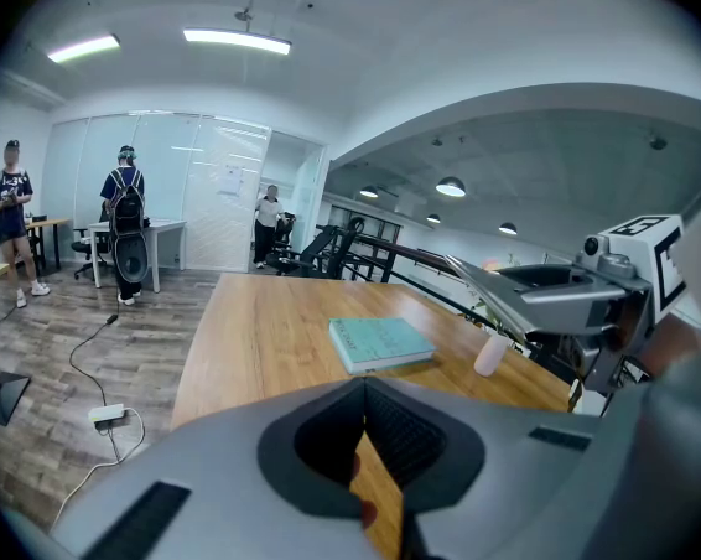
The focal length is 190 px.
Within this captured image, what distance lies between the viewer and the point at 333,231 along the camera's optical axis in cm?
235.9

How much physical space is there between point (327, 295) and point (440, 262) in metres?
0.804

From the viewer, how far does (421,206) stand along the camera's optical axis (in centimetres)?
536.6

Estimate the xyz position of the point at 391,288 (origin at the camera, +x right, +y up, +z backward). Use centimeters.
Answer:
(23.4, -4.5, -103.8)

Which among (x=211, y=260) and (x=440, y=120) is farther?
(x=211, y=260)

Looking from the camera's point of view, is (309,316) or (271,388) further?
(309,316)

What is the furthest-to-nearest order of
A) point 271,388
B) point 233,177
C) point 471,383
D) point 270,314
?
point 233,177, point 270,314, point 471,383, point 271,388

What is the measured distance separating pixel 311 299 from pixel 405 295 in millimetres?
516

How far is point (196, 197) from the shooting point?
2220 millimetres

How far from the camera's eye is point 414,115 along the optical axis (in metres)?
1.363

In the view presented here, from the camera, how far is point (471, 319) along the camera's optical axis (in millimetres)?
931

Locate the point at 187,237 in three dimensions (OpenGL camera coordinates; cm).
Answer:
(-248.0, 65.6, -231.8)

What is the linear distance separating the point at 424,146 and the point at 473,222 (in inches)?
106.29

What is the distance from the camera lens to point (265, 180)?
12.147 feet

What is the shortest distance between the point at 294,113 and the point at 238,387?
351.1 cm

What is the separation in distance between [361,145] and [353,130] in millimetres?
488

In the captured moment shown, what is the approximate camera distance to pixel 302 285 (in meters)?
0.771

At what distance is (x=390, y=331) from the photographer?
1.609 feet

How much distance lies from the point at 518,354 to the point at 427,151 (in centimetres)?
388.1

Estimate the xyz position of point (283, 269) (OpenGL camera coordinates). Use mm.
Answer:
(-821, 129, -2208)

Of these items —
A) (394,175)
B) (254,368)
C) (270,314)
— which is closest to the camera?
(254,368)

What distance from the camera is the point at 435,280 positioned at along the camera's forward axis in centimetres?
526.3

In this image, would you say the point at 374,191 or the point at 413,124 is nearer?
the point at 413,124
